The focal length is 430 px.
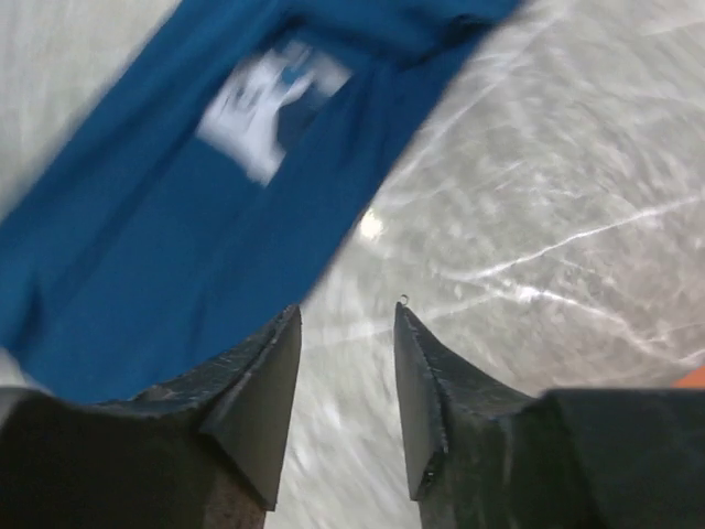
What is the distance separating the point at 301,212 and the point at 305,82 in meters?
0.116

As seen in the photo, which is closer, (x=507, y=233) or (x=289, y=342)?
(x=289, y=342)

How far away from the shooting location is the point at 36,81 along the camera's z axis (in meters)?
0.397

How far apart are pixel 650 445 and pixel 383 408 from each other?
333 millimetres

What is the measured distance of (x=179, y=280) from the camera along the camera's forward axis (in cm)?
36.7

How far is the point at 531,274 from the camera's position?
352 millimetres

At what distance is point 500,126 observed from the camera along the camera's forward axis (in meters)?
0.366

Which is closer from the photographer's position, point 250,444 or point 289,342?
point 250,444

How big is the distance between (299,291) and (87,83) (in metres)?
0.277

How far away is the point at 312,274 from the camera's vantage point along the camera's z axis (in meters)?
0.360

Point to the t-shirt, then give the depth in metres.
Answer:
(187, 220), 0.371 metres

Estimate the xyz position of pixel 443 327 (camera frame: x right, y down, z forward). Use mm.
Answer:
(67, 53, 351)

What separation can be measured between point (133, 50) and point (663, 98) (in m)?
0.468

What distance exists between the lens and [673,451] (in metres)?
0.031

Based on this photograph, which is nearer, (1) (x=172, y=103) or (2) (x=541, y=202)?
(2) (x=541, y=202)

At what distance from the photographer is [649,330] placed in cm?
34.1

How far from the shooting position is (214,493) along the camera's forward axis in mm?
67

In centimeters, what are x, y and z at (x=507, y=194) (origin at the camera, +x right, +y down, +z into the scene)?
(12.1, -5.6, 36.0)
